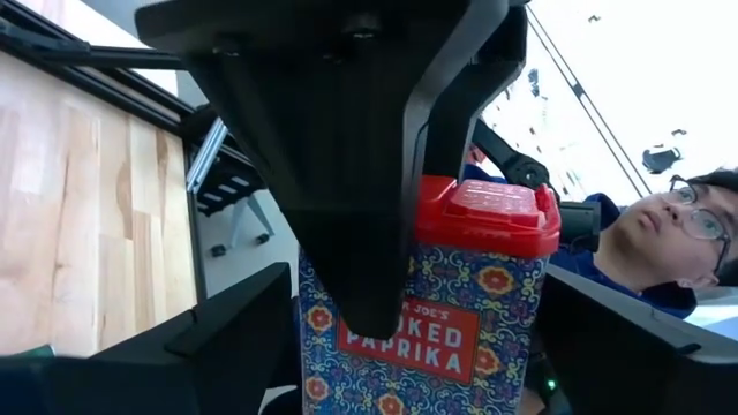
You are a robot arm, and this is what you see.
### Estimate depth: the spot at 645,30. (Unit: centimetres)
Roughly 340.8 centimetres

### The spot at 645,30 to the spot at 401,251, how far in centimetres?
Roughly 449.6 centimetres

### What distance is the spot at 5,193 from the camera at in centimetres?
Roughly 39.1 centimetres

### how far away is the spot at 358,303 from the camera in this shot
(Unit: centimetres)
Roughly 8.4 centimetres

### What is the direct line distance between the spot at 5,193 and the spot at 132,121 in centimetres?
Roughly 23.0 centimetres

### Work out which of the spot at 465,51 and the spot at 554,291 is closer to the camera.
The spot at 465,51

